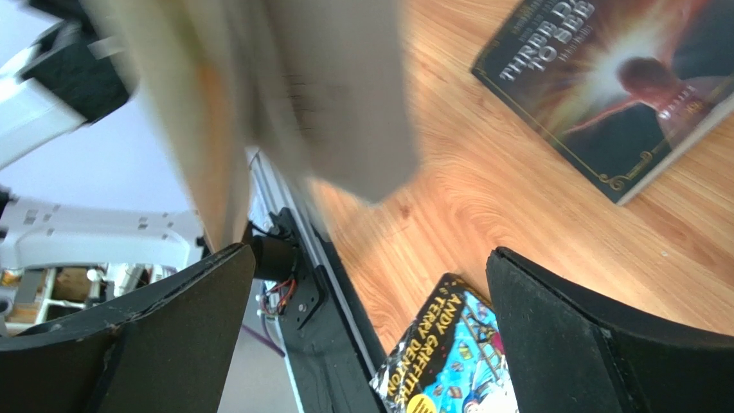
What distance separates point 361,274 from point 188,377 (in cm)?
40.0

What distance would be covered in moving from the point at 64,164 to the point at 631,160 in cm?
82.5

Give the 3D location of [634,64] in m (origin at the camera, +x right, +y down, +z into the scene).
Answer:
(0.194, -0.103, 0.297)

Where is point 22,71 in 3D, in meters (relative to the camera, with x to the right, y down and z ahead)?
(-0.258, -0.101, 0.307)

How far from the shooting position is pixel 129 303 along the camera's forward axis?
0.090 m

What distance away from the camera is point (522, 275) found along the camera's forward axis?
0.114 meters

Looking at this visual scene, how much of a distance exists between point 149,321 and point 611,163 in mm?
309

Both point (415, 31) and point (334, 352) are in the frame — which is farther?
point (415, 31)

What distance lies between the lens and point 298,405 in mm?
527

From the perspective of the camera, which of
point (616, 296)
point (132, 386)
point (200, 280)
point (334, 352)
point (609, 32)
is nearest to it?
point (132, 386)

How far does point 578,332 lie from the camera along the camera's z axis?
0.274 ft

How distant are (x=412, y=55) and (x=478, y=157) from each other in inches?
7.66

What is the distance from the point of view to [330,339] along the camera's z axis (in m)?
0.510

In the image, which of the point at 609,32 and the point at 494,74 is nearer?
the point at 609,32

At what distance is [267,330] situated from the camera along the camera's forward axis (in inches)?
24.81

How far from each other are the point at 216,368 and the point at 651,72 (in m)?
0.327

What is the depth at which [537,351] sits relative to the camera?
104mm

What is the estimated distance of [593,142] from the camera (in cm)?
30.9

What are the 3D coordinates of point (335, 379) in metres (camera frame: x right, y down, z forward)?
(-0.037, 0.202, 0.484)

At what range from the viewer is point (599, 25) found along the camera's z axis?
32.5cm

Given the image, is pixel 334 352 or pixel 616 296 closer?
pixel 616 296

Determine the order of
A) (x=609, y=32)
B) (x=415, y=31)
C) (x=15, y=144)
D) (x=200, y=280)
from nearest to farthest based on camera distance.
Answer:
(x=200, y=280), (x=609, y=32), (x=15, y=144), (x=415, y=31)

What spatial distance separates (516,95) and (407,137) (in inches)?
9.99
